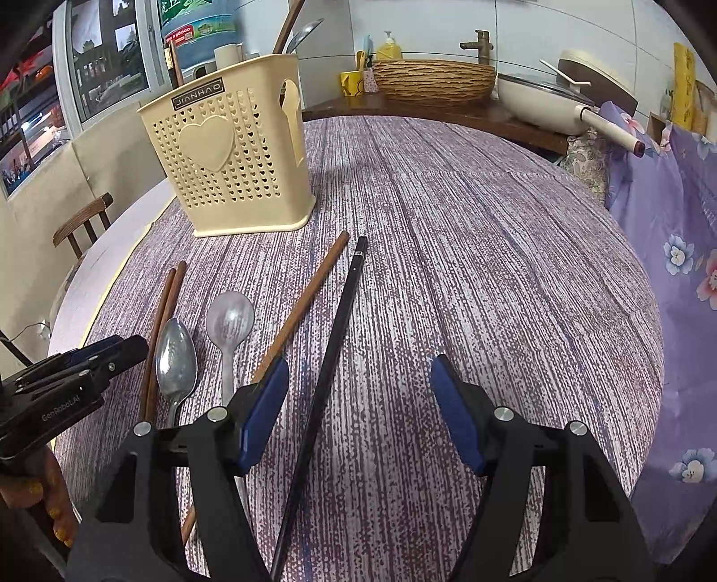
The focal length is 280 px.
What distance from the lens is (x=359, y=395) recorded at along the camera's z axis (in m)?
0.136

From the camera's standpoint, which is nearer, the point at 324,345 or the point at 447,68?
the point at 324,345

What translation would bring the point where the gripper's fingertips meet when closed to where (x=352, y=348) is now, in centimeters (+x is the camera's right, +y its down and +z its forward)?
(-0.5, -0.3, 2.7)

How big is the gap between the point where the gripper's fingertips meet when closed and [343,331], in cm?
3.7

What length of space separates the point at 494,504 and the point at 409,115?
0.752 metres

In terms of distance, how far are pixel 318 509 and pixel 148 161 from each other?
114.2cm

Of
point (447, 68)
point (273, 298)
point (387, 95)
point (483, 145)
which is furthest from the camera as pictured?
point (387, 95)

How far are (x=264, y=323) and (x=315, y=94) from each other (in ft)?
3.045

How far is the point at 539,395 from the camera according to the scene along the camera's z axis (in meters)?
0.120

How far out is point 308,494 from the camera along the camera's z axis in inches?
3.98

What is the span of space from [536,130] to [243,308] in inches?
28.43

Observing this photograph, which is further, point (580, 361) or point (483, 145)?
point (483, 145)

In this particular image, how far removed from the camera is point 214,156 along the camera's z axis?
0.186 m

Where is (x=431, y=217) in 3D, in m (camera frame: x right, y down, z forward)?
(0.065, -0.064, 0.237)

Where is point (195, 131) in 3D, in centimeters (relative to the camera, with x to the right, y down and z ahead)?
(-13.2, -12.7, 16.7)

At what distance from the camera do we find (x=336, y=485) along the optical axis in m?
0.104

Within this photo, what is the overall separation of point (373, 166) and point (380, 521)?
1.142ft

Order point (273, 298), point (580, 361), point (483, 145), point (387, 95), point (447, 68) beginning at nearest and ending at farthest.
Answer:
point (580, 361)
point (273, 298)
point (483, 145)
point (447, 68)
point (387, 95)

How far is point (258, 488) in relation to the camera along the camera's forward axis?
102 millimetres

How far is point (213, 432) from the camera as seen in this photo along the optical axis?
0.062 metres

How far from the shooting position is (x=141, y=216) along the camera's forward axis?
33.1cm

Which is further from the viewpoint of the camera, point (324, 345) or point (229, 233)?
point (229, 233)

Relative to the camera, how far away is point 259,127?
6.63 inches

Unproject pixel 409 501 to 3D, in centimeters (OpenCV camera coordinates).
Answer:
(2.2, 9.5, 9.6)

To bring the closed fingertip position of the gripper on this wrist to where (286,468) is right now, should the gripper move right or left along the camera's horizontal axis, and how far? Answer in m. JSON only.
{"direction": "left", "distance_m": 0.037}

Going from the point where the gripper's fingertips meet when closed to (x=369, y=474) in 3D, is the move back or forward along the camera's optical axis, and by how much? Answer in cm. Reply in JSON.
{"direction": "back", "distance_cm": 2.2}

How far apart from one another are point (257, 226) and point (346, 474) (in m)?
0.219
